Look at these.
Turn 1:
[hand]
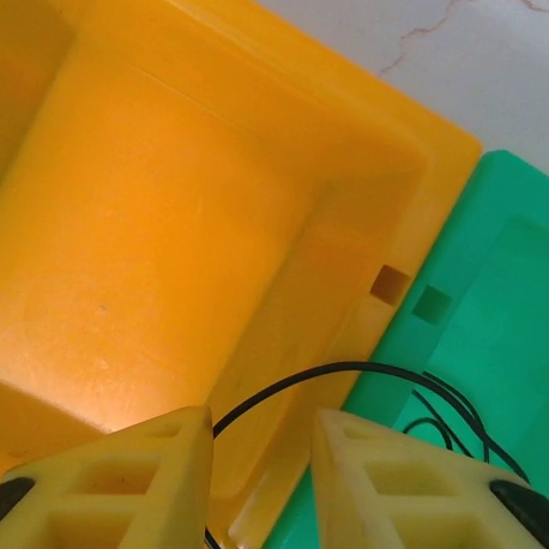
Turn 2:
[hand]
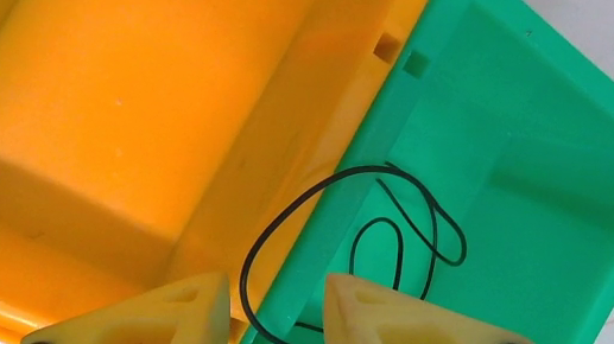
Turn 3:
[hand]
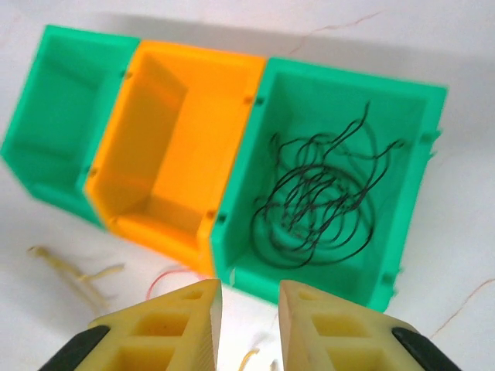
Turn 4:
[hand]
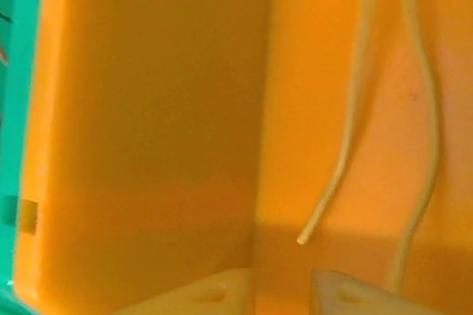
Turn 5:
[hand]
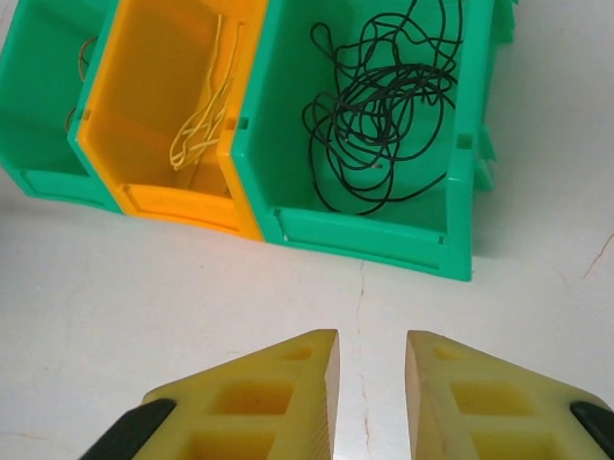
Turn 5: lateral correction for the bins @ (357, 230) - left: 0.7 cm
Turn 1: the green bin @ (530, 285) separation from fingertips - 13.4 cm
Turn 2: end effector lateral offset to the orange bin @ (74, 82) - left: 7.9 cm
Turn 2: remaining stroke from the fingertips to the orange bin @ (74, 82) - 9.8 cm
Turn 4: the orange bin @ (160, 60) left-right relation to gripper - left
